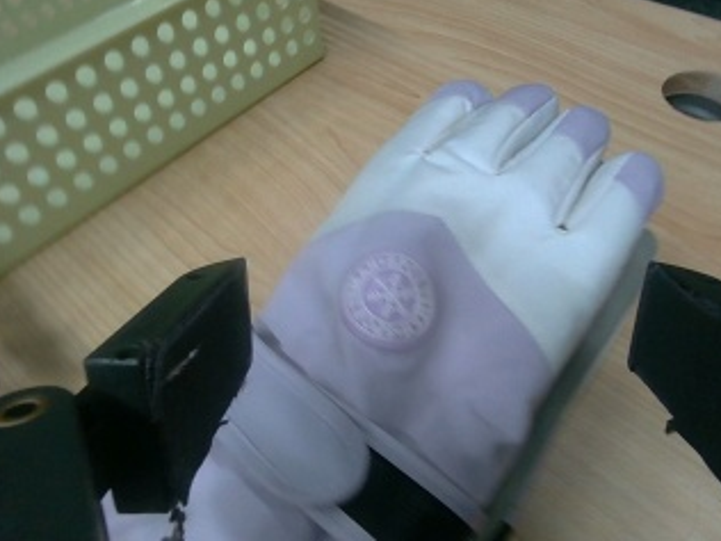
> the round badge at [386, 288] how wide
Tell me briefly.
The round badge at [386, 288]: about 2.7 centimetres.
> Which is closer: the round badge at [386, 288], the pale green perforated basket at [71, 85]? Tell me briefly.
The round badge is the nearer one.
